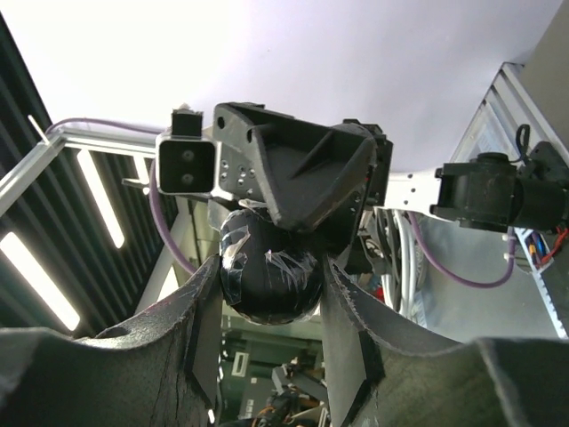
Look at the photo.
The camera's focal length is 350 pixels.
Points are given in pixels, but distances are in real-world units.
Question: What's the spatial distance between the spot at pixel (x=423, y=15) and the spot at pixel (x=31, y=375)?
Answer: 68.0 cm

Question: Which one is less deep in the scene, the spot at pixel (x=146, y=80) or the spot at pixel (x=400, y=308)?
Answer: the spot at pixel (x=146, y=80)

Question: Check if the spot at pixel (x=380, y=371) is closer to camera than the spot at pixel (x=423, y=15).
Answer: yes

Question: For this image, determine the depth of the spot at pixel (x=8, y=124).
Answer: 247.6 cm

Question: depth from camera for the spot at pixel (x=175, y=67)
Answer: 67.0 cm

